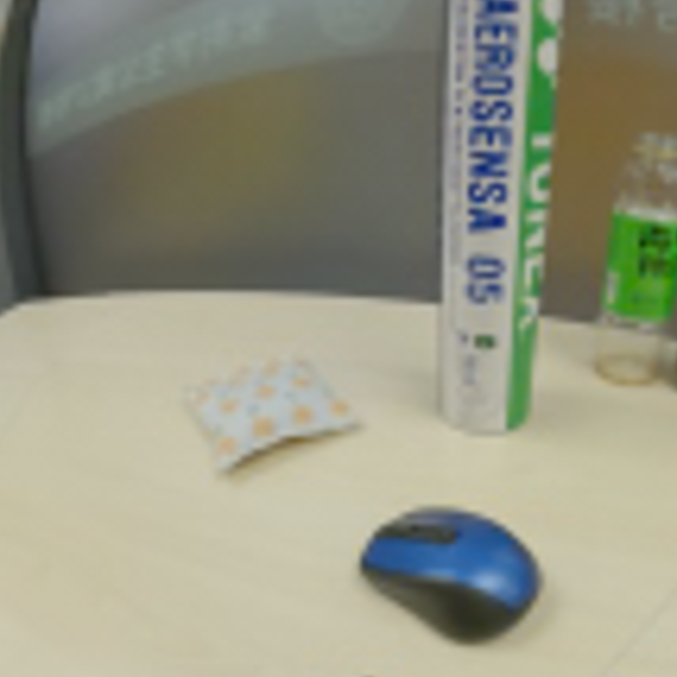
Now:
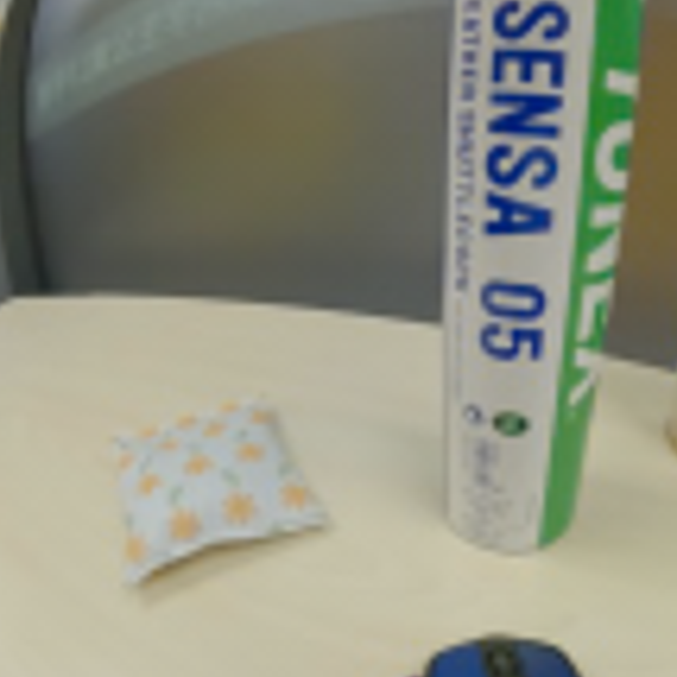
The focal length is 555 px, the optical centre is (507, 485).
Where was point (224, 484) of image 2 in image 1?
[288, 401]
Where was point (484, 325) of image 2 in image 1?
[467, 283]
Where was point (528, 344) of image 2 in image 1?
[494, 294]
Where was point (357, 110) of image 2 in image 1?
[345, 134]
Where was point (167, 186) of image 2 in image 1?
[175, 197]
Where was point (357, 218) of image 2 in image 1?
[346, 221]
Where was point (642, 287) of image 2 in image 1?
[575, 266]
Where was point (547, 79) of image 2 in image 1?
[501, 143]
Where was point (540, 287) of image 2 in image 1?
[500, 259]
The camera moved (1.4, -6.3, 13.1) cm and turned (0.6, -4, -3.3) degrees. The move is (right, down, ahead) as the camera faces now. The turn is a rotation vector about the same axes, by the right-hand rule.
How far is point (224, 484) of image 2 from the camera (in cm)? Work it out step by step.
Match in image 1: (288, 401)
Lens distortion: too large to triangulate
Depth ≈ 24.8 cm
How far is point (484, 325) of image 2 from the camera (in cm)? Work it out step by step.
Match in image 1: (467, 283)
Lens distortion: too large to triangulate
Depth ≈ 19.1 cm
